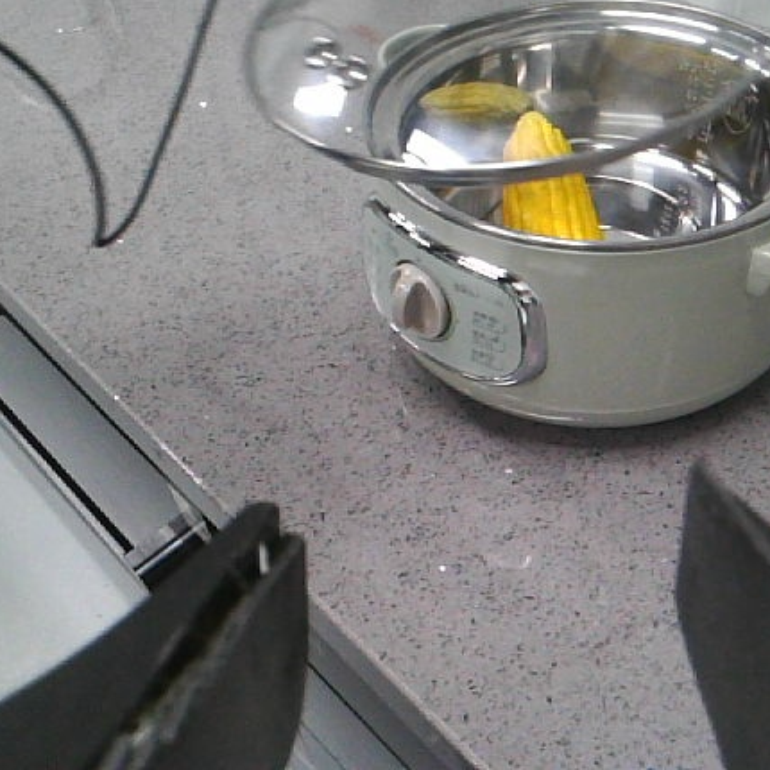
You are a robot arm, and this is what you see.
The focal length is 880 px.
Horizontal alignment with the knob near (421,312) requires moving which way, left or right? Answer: left
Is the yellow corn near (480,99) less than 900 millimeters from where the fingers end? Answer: yep
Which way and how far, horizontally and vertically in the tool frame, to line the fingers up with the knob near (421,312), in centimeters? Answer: left 2.8 centimeters, down 7.2 centimeters
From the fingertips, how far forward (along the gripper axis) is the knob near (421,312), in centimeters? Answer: 29.3 centimeters
